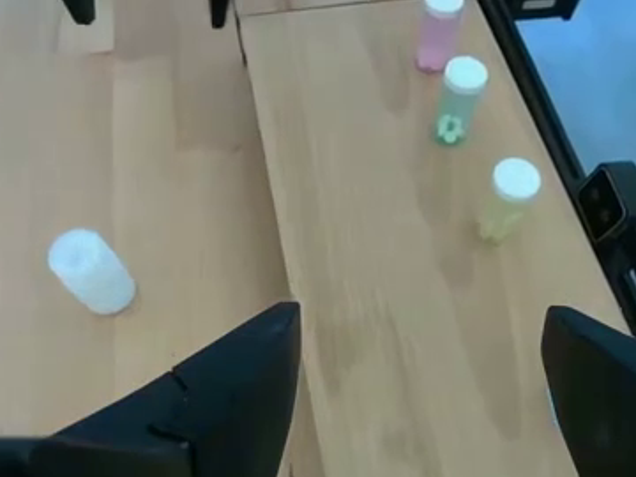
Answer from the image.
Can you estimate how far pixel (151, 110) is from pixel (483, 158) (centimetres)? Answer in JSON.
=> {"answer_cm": 26.4}
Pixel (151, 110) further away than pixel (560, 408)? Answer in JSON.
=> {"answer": true}
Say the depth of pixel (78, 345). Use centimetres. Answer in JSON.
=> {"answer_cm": 38.0}
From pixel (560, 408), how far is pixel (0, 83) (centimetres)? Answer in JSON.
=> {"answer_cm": 51.3}
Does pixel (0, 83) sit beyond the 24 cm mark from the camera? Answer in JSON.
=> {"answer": true}
